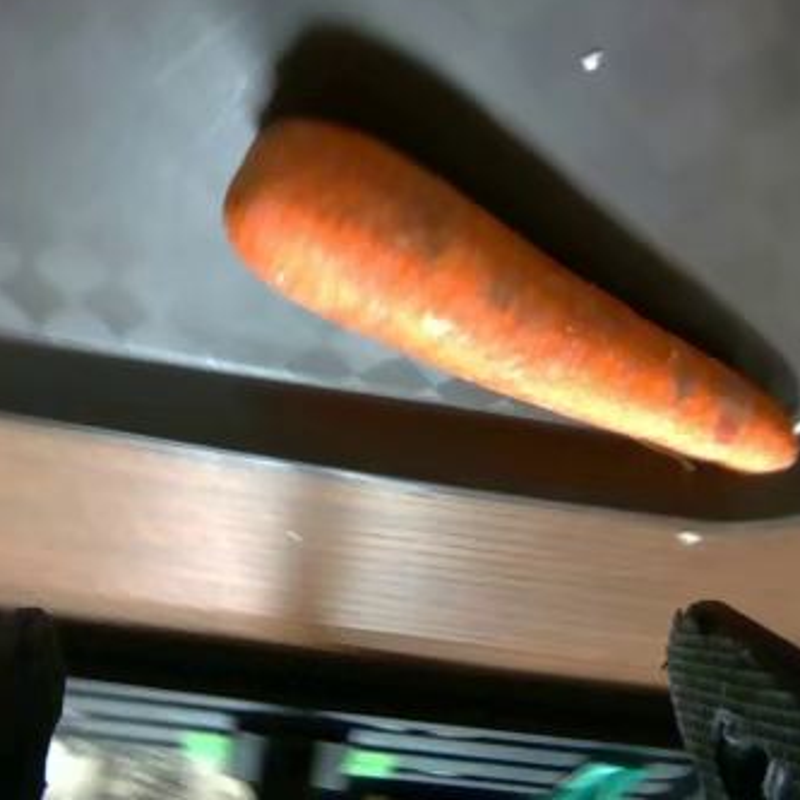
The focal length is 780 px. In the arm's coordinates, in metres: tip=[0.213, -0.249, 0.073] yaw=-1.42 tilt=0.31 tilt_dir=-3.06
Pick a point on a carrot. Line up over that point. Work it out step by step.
Carrot: at (356, 234)
Going straight down, the gripper lands at: (369, 350)
Error right in the picture ≈ -0.002 m
Error up in the picture ≈ 0.023 m
Picture right, in the arm's axes = (cos(yaw), sin(yaw)) = (cos(-1.42), sin(-1.42)) = (0.150, -0.989)
Picture up, in the arm's axes = (-sin(yaw), cos(yaw)) = (0.989, 0.150)
Move = error right * picture right + error up * picture up = -0.002 * (0.150, -0.989) + 0.023 * (0.989, 0.150) = (0.022, 0.005) m
New position = tip + move = (0.213, -0.249) + (0.022, 0.005) = (0.235, -0.244) m
Length of the move = sqrt(0.022^2 + 0.005^2) = 0.023 m
Lined up already (within 0.02 m)? 0.023 >= 0.02, so no
